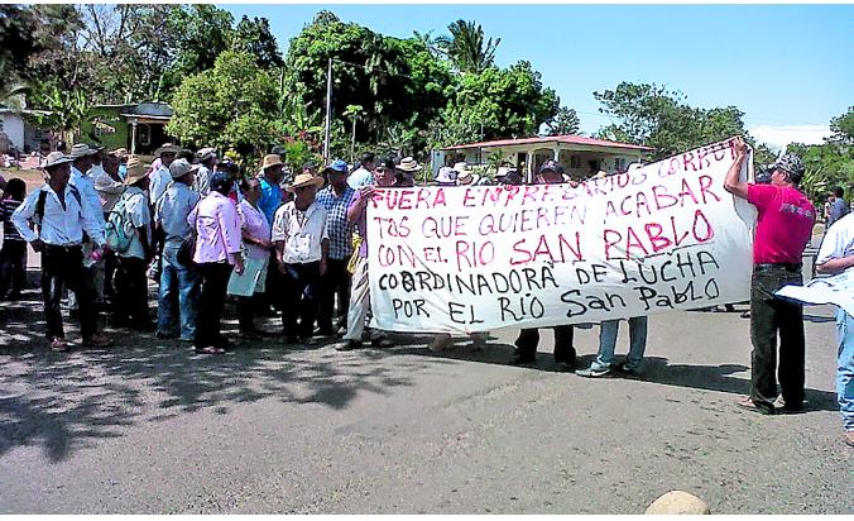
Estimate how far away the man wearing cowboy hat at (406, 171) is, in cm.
846.9
